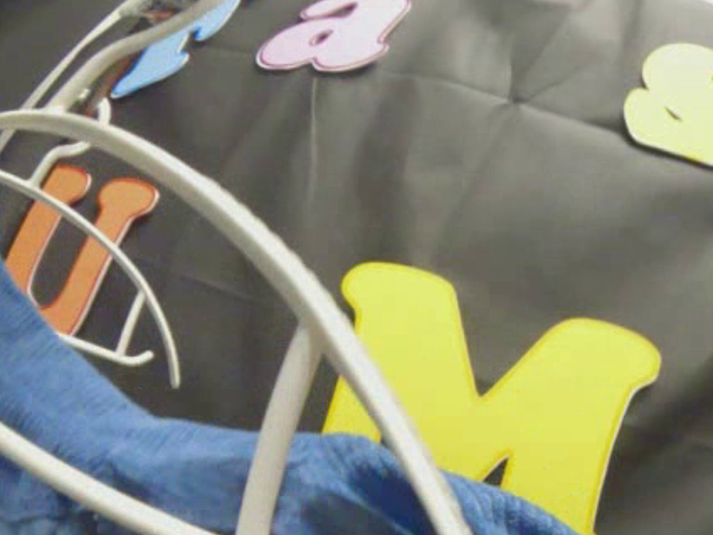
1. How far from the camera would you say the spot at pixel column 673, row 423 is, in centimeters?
About 46.7 cm.
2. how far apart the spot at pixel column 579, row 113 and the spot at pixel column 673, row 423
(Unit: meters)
Looks like 0.462 m.
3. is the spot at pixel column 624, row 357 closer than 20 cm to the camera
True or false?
false
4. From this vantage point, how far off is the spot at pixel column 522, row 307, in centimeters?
About 55.9 cm.
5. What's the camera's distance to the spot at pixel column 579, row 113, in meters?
Estimated at 0.645 m.
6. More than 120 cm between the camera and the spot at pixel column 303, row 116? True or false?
false
